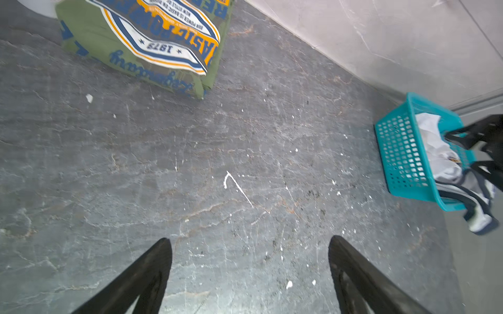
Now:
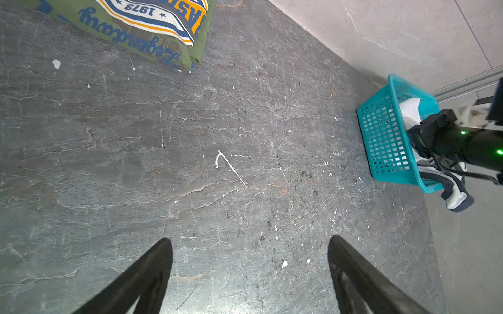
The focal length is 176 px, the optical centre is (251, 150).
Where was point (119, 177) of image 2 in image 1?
[137, 198]
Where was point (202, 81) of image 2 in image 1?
[214, 105]
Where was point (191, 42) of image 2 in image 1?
[204, 72]
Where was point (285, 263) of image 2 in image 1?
[290, 283]
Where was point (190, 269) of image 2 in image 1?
[198, 286]
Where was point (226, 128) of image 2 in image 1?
[235, 150]
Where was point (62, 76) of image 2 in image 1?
[93, 108]
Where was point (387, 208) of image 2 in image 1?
[401, 228]
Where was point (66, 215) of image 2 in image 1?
[92, 232]
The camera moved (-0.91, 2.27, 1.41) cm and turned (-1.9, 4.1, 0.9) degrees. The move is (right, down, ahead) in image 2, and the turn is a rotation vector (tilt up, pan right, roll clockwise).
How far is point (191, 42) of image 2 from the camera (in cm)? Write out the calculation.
Same point in image 1: (204, 72)
Lens distortion: small, but non-square pixels can throw off triangulation
Depth by eye: about 25.1 cm
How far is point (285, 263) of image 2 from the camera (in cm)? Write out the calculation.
Same point in image 1: (290, 283)
Lens distortion: small, but non-square pixels can throw off triangulation
Depth by eye: about 27.6 cm
